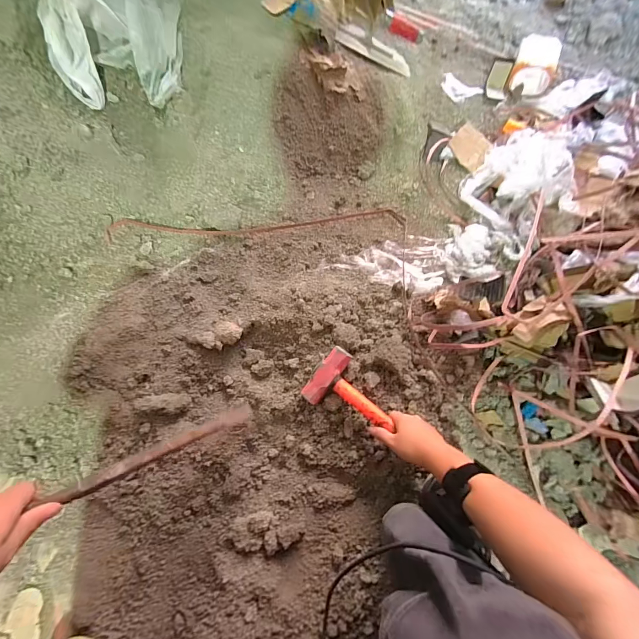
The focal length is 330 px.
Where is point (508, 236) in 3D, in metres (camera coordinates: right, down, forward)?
(0.410, -0.179, 0.703)

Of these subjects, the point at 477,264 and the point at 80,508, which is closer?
the point at 80,508

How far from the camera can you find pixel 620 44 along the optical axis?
98.7cm

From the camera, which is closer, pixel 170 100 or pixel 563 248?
pixel 563 248

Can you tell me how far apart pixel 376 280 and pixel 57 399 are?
642 millimetres

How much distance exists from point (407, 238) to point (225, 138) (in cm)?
47.4

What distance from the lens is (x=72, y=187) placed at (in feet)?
2.25

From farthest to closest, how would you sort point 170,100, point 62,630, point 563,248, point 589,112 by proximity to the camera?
point 589,112 → point 170,100 → point 563,248 → point 62,630

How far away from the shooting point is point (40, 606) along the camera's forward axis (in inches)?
20.84

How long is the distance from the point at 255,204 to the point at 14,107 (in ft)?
1.62

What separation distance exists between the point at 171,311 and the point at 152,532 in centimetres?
37.4

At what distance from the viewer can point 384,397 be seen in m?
0.60

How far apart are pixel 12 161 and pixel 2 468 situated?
0.58 m

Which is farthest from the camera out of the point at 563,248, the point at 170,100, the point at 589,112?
the point at 589,112

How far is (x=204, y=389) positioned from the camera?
0.60 m

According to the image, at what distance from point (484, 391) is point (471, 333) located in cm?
11.2

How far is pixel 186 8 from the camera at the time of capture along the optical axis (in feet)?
2.33

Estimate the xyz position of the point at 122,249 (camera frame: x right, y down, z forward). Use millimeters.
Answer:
(-425, -152, 703)

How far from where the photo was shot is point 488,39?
3.201 feet

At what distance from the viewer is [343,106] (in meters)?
0.78

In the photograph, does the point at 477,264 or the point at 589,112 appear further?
the point at 589,112

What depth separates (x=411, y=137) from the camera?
0.81 m

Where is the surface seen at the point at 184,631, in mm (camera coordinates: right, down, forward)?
(-214, 493, 517)
